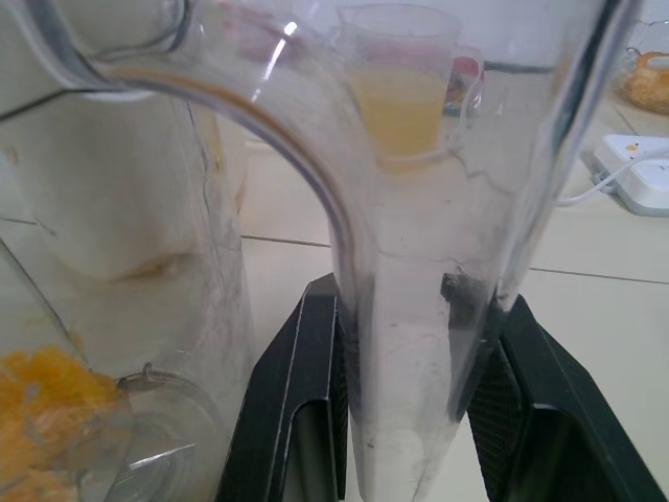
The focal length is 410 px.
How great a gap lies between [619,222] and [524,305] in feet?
0.969

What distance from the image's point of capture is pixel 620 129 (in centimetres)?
41.9

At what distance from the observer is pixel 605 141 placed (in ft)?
1.152

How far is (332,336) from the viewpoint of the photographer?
0.068 m

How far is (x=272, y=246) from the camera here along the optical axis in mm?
249

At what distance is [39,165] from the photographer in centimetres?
12.9

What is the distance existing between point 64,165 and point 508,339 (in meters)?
0.138

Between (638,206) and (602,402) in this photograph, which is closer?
(602,402)

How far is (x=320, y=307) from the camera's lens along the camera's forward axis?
0.236 ft

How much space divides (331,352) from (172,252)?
10.3 cm

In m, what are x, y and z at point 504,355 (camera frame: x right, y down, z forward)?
(0.028, 0.017, 0.066)

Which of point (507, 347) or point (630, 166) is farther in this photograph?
point (630, 166)

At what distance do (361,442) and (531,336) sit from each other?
4.2 centimetres

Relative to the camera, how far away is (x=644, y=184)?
0.995 ft

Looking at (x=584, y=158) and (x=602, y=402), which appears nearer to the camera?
(x=602, y=402)

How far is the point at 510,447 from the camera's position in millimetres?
63

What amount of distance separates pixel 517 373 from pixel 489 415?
1.2 centimetres

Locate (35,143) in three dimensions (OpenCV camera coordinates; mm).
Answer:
(-90, -33, 124)

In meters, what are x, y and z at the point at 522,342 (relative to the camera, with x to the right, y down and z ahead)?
(0.031, 0.015, 0.067)

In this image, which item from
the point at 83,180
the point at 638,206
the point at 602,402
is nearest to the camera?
the point at 602,402

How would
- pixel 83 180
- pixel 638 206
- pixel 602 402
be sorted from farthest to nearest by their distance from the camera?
1. pixel 638 206
2. pixel 83 180
3. pixel 602 402

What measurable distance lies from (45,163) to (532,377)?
147mm

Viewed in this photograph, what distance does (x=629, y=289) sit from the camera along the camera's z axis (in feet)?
0.818
